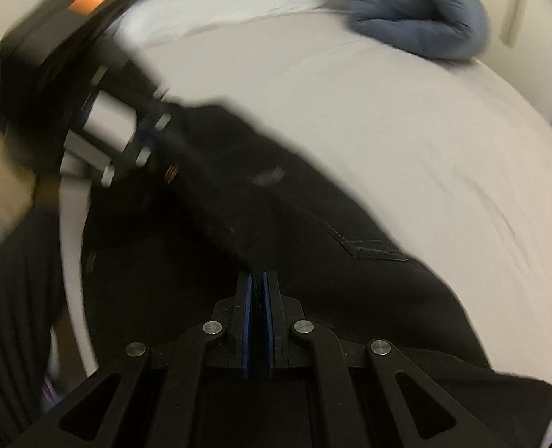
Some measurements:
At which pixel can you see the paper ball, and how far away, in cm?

I can't spot any paper ball.

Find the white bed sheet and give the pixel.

[404, 136]

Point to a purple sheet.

I don't see the purple sheet anywhere in the frame.

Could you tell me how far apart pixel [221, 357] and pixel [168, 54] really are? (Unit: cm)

Around 67.1 centimeters.

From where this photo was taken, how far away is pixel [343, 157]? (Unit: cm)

Around 29.8 centimeters.

